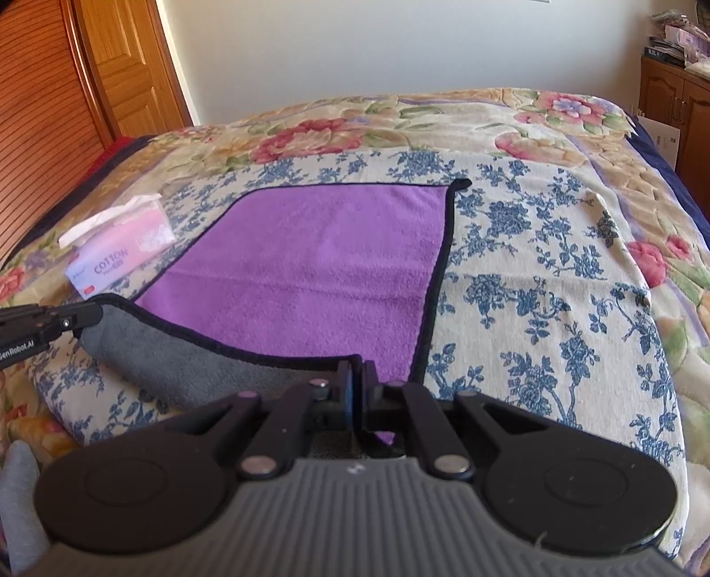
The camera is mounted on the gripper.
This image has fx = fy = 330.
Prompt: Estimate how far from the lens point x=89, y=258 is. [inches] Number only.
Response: 11.9

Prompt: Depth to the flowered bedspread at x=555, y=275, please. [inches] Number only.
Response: 9.3

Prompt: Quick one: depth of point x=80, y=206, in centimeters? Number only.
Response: 59.5

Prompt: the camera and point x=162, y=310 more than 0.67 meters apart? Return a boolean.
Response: false

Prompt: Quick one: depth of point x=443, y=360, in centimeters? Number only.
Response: 20.2

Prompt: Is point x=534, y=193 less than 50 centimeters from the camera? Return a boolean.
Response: true

